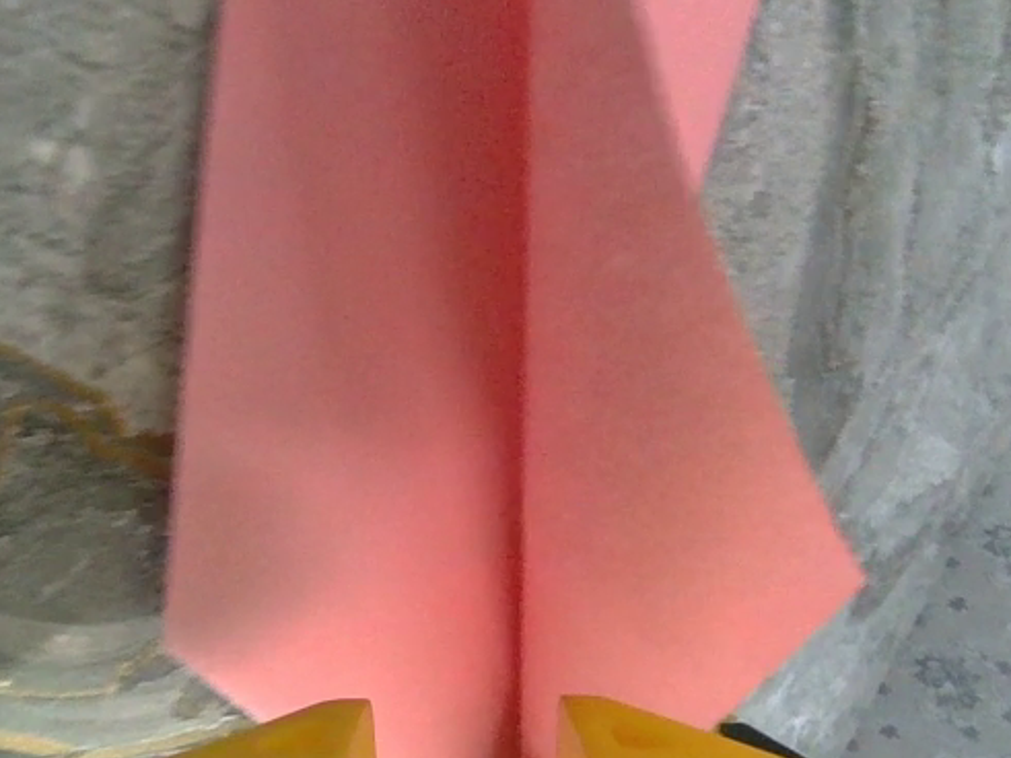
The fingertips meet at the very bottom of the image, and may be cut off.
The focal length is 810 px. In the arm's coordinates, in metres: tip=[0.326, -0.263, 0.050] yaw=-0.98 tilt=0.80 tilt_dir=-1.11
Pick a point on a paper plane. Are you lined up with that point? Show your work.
Paper plane: at (402, 355)
Spot straight below the gripper: (303, 613)
Error right in the image: about 0.021 m
Error up in the image: about 0.032 m
Image right, in the arm's axes = (cos(yaw), sin(yaw)) = (cos(-0.98), sin(-0.98)) = (0.557, -0.830)
Image up, in the arm's axes = (-sin(yaw), cos(yaw)) = (0.830, 0.557)
Move = error right * image right + error up * image up = 0.021 * (0.557, -0.830) + 0.032 * (0.830, 0.557) = (0.038, 0.000) m
New position = tip + move = (0.326, -0.263) + (0.038, 0.000) = (0.364, -0.263) m
Distance to move = sqrt(0.038^2 + 0.000^2) = 0.038 m
Lined up (within 0.02 m)? 0.038 >= 0.02, so no
